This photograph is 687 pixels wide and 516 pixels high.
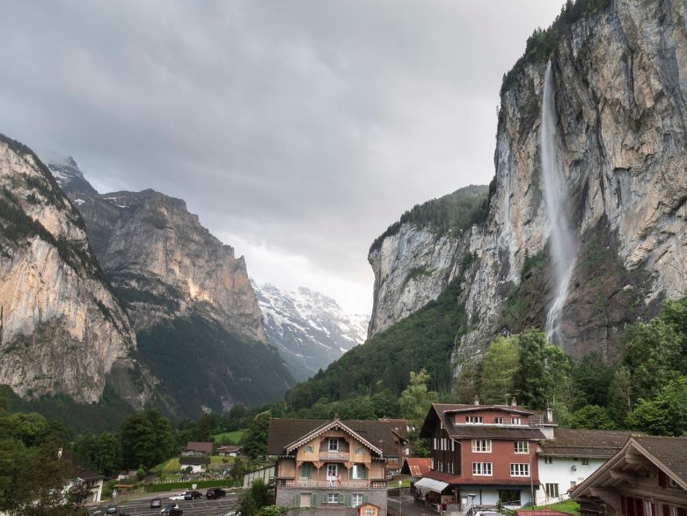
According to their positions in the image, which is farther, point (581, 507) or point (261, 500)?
point (261, 500)

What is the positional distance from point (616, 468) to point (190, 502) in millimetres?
61715

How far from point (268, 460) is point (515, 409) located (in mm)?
40228

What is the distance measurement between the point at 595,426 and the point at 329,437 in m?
31.0

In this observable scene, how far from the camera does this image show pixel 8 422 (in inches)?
1847

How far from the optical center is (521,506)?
45.5 m

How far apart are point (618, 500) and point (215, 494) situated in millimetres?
63388

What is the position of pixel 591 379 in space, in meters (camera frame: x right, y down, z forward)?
(31.76, 15.47, 67.68)

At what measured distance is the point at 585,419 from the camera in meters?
59.3

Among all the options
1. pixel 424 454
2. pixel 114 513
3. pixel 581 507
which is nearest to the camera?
pixel 581 507

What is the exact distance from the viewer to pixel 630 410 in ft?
178

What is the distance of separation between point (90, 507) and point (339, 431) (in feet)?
146

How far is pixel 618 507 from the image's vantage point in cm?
1763

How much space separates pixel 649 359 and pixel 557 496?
1975 centimetres

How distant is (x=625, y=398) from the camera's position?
184 feet

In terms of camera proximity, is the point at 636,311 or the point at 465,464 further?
the point at 636,311

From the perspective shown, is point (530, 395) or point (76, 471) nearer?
point (530, 395)

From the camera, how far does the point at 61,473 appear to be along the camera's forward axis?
140ft

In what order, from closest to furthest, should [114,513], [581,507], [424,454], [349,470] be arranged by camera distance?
[581,507] < [349,470] < [114,513] < [424,454]

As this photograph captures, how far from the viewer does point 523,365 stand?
66.3 m

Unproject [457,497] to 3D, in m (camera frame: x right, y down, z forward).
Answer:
(10.15, 21.24, 47.24)

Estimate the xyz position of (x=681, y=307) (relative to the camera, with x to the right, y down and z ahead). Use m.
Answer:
(36.85, 5.42, 57.39)

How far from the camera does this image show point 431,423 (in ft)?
186
